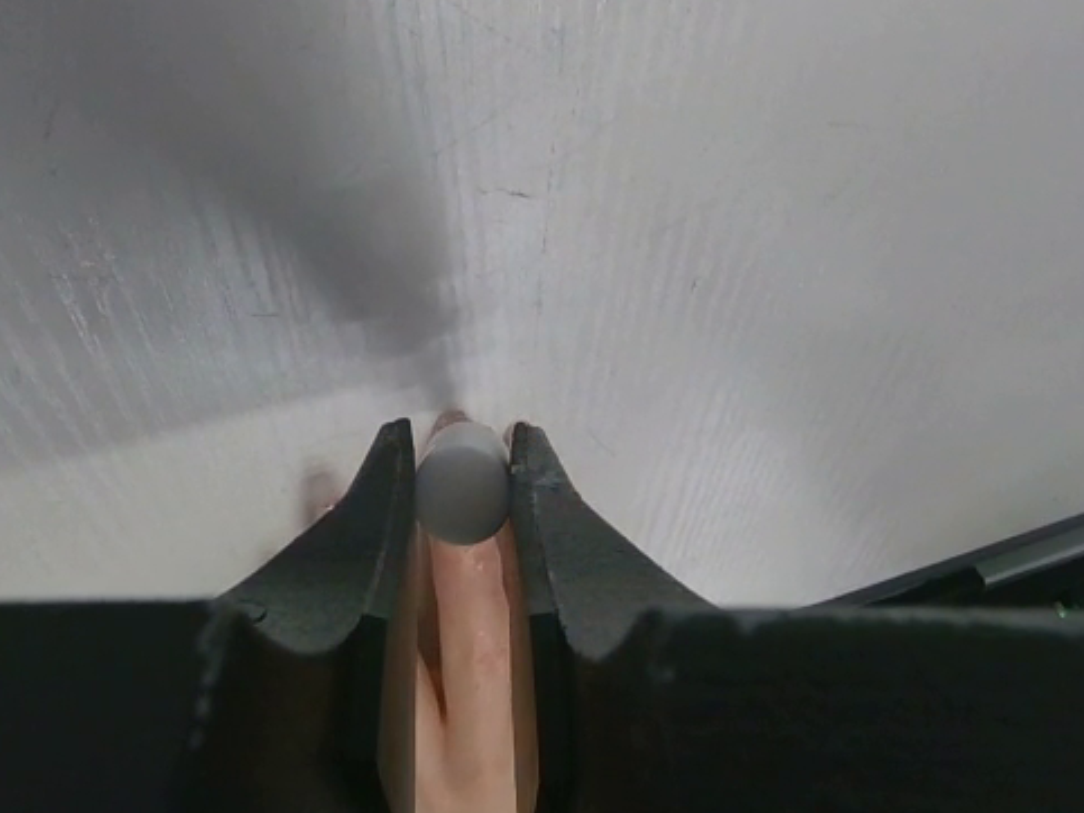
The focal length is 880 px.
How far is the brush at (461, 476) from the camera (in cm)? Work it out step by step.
Physical size ~ 1.9 cm
Opposite edges: (458, 421), (466, 544)
Size in pixels = sqrt((466 - 458)**2 + (544 - 421)**2) = 123 px
Distance from the camera = focal length * physical size / size in pixels = 880 * 1.9 / 123 = 13.6 cm
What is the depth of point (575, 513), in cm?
10.1
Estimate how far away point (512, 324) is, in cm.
16.4
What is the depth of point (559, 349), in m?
0.173
